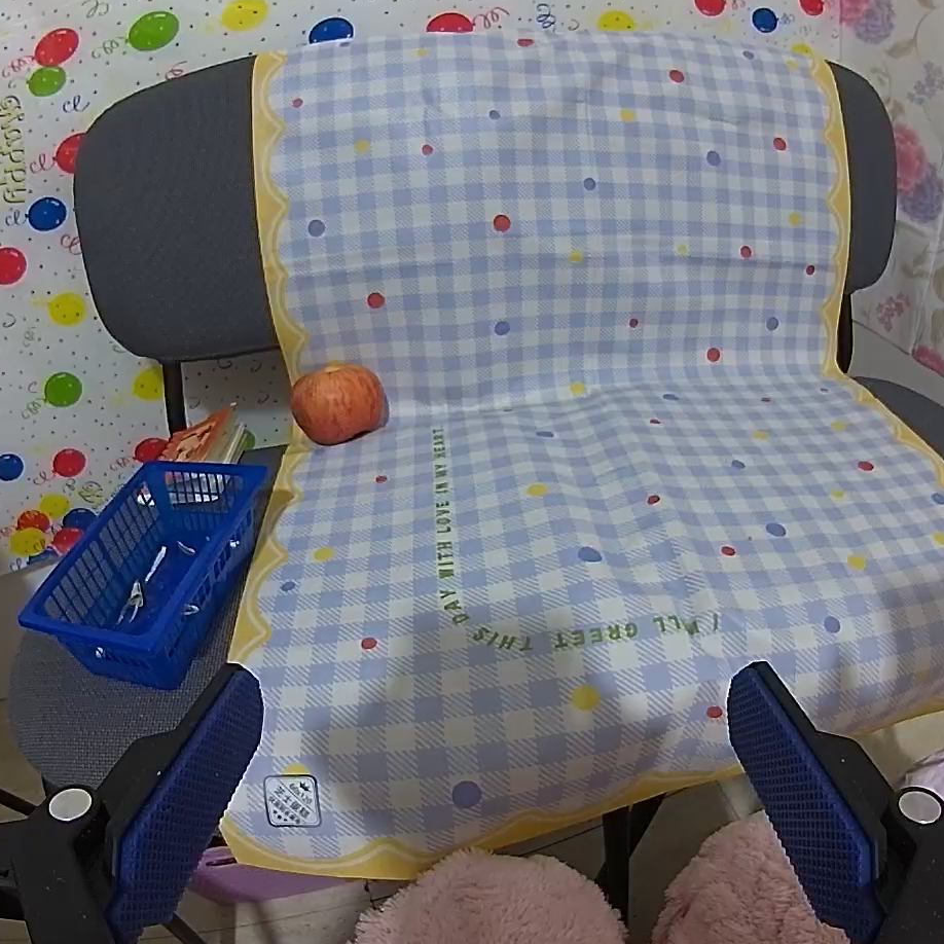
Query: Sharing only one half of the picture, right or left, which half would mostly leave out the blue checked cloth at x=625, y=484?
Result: left
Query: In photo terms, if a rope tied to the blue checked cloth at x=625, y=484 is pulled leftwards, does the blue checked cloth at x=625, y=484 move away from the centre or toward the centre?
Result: toward the centre
